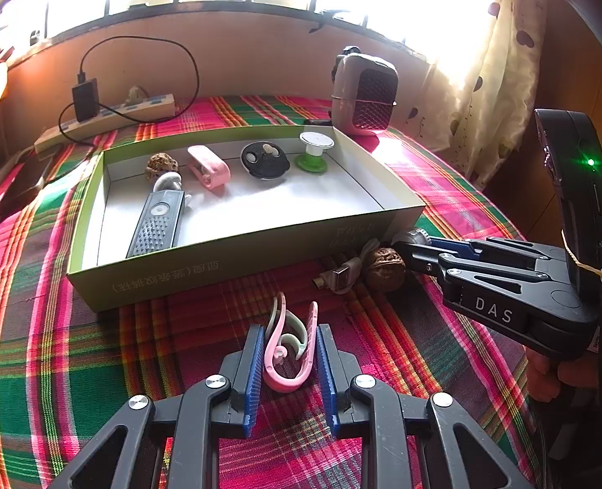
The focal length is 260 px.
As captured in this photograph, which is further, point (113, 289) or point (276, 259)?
point (276, 259)

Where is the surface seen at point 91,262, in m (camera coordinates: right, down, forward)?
(-0.128, 0.008, 0.119)

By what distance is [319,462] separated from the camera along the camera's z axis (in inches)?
3.29

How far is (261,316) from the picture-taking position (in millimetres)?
134

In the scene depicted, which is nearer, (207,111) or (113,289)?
(113,289)

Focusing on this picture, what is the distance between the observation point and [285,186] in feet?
0.735

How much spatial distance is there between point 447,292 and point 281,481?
11.9cm

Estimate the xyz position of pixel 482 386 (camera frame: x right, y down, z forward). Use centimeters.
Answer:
(12.4, 9.1, 12.1)

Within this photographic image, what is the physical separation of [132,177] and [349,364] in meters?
0.236

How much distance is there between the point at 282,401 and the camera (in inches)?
4.07

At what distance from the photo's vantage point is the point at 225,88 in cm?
44.7

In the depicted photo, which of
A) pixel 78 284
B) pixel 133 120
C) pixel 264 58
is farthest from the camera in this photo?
pixel 264 58

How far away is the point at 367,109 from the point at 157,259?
35.0 centimetres

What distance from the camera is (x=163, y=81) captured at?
374 mm

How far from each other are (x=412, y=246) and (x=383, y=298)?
40 millimetres

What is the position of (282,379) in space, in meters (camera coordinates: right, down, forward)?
(-0.007, 0.056, 0.097)

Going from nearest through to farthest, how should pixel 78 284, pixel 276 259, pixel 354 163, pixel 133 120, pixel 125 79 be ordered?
pixel 78 284
pixel 276 259
pixel 354 163
pixel 133 120
pixel 125 79

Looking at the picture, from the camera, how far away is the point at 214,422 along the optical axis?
5.7cm

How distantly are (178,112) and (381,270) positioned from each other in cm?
39.8

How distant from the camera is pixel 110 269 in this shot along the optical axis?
96 millimetres

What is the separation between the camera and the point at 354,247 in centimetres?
18.1

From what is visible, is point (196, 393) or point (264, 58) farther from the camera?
point (264, 58)

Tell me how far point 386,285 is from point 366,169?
13.5 cm
